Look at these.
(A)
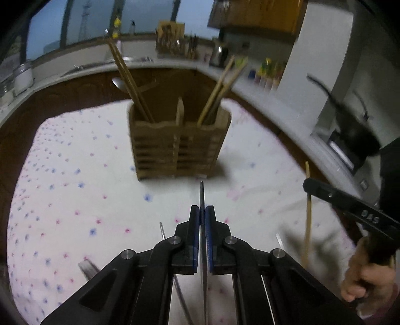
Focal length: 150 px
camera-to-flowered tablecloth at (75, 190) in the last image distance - 0.229 m
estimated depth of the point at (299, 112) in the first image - 0.708 m
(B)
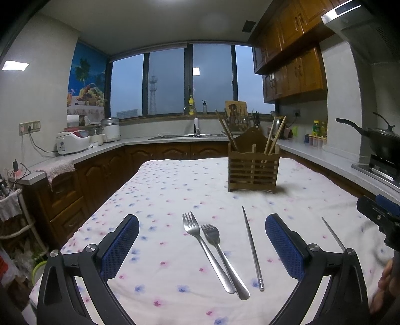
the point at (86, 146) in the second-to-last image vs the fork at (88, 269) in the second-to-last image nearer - The fork at (88, 269) in the second-to-last image
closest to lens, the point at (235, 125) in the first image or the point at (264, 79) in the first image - The point at (235, 125) in the first image
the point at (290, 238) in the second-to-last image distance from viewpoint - 0.257 m
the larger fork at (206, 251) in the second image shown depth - 0.239 m
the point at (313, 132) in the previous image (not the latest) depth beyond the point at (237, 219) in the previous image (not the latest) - 0.302 m
